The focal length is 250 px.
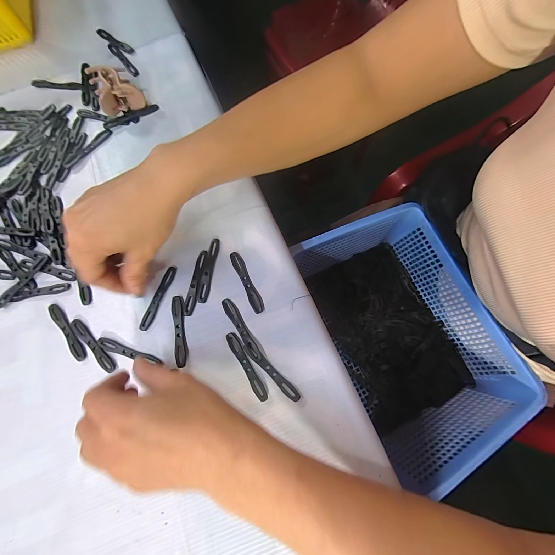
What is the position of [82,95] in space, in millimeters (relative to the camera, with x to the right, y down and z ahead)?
(-249, -232, 319)

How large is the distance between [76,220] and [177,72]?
0.266 meters

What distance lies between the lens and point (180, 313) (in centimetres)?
25.1

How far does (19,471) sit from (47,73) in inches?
18.34

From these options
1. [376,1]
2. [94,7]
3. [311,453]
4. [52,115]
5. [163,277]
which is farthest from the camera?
[376,1]

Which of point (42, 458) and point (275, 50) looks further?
point (275, 50)

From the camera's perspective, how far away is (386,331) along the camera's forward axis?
0.385 m

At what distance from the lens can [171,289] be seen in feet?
0.848

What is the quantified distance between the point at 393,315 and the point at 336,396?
0.688 ft

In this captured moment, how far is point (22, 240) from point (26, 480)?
233 millimetres

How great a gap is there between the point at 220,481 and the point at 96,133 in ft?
1.251

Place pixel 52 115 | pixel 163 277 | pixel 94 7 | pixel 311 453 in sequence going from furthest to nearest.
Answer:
pixel 94 7 → pixel 52 115 → pixel 163 277 → pixel 311 453

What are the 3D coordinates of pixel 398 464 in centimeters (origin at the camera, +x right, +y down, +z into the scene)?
(14.4, 22.1, 29.7)

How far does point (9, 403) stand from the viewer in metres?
0.238

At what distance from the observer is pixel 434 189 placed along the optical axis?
337 millimetres

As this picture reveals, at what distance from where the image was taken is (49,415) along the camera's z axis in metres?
0.234

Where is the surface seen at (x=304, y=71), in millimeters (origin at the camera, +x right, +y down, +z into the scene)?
(25, -186, 225)

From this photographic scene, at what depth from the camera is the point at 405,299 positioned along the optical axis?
0.397m

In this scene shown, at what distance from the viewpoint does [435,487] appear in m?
0.253

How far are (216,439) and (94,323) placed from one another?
7.44 inches

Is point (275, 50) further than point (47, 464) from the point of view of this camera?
Yes

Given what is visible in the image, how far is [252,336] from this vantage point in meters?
0.245
